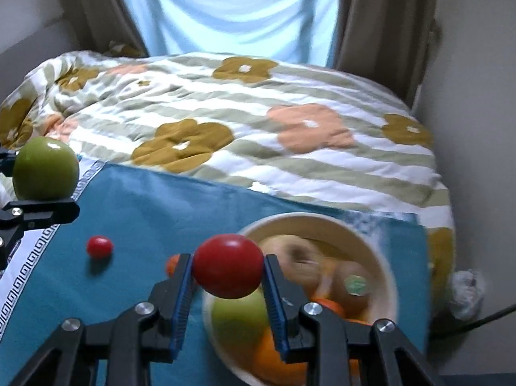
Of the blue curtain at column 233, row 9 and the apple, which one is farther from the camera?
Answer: The blue curtain
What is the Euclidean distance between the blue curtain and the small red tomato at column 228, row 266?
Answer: Approximately 60 in
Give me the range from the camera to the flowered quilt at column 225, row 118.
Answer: Approximately 30 in
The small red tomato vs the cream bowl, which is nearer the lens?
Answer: The small red tomato
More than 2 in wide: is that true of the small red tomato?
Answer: No
